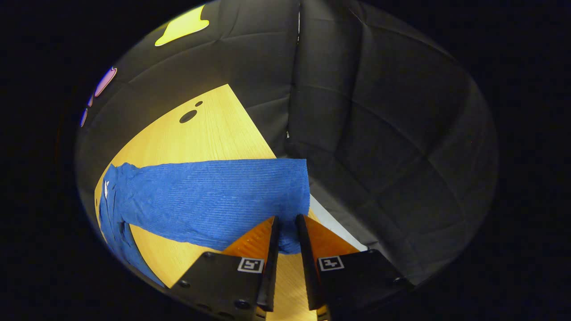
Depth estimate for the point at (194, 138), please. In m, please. 0.227 meters
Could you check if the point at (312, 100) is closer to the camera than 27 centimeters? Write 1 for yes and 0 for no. 0
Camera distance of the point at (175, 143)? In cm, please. 22.6 centimeters
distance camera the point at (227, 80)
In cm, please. 38.6 centimeters
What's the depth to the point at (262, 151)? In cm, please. 19.5 centimeters
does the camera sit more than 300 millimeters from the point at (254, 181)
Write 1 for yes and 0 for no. 0
